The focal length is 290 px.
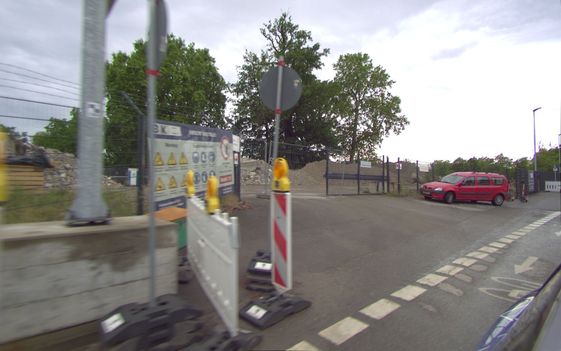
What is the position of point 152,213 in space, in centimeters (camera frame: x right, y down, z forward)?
(-199, 64, 464)

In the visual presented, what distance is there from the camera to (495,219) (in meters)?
9.86

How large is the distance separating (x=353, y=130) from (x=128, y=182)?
4713 cm

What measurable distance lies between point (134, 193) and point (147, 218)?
1.06 metres

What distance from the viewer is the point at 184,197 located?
615 cm

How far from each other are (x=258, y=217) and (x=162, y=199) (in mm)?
5018

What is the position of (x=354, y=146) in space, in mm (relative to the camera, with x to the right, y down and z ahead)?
(12920, -4149, 47970)

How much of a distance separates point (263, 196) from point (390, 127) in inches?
1560

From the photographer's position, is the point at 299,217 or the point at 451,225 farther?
the point at 451,225

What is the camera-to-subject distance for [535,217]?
1044 centimetres

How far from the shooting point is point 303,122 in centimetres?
3958

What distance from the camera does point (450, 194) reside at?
14431 mm

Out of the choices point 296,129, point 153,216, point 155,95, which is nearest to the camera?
point 155,95

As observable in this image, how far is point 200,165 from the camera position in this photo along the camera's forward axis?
6770mm

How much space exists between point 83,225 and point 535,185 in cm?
3231

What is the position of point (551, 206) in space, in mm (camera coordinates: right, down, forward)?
(13288, 1591, 14022)

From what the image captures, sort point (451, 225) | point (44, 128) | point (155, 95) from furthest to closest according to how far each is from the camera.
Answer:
point (44, 128)
point (451, 225)
point (155, 95)

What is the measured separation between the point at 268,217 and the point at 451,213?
25.0 ft

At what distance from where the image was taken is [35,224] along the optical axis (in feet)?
9.66

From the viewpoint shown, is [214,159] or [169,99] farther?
[214,159]

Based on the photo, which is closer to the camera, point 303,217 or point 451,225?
point 303,217

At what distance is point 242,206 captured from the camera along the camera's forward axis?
27.0ft

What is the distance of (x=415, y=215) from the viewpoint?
1003 cm
